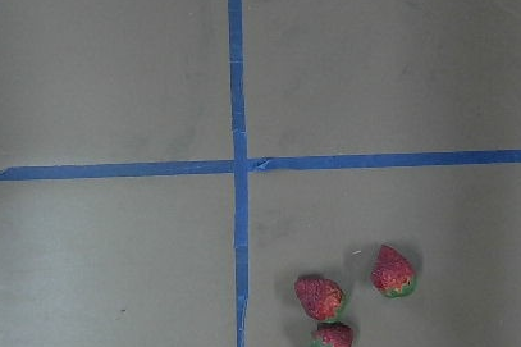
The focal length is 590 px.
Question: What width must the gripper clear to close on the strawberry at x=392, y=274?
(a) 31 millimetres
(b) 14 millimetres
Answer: (a) 31 millimetres

